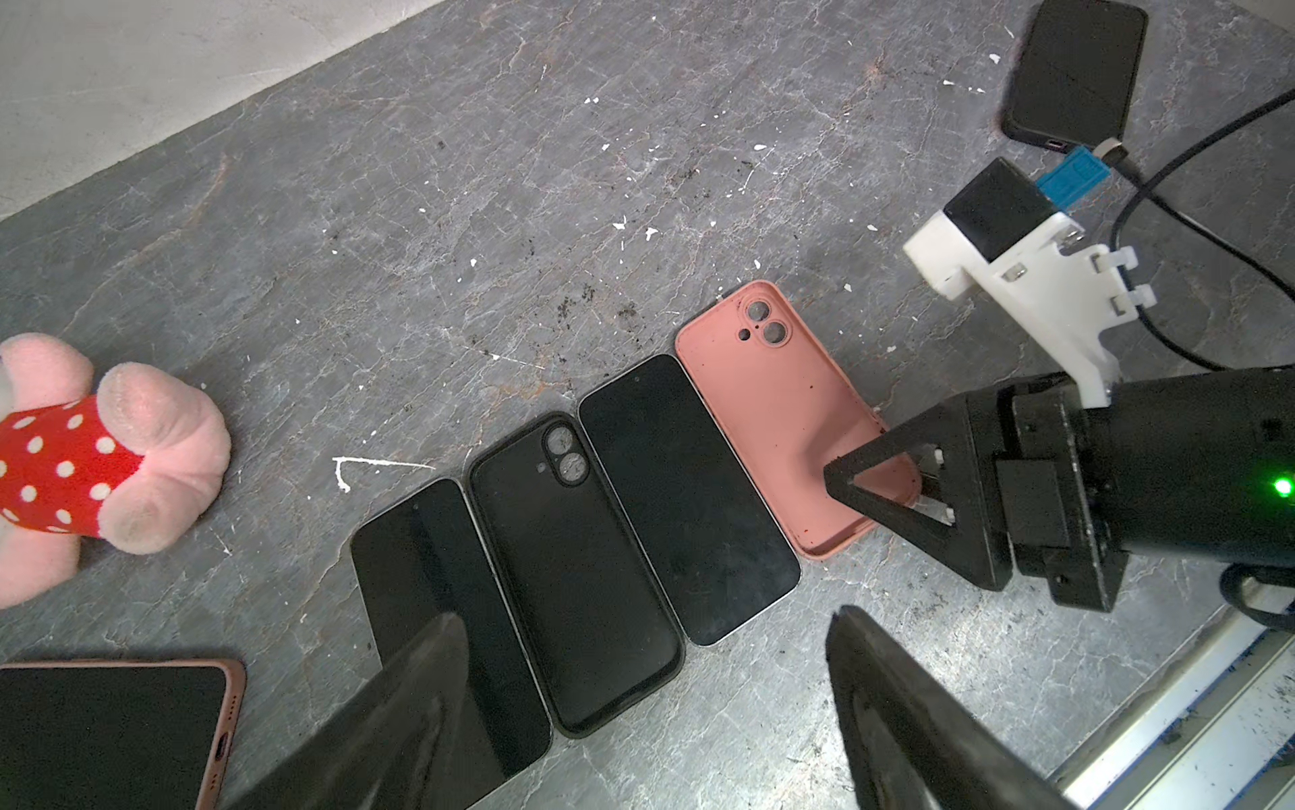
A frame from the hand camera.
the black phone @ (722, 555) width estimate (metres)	0.07
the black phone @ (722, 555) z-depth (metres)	0.25
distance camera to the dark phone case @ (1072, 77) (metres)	0.34
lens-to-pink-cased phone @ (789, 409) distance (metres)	0.28
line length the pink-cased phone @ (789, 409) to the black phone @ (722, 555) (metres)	0.09
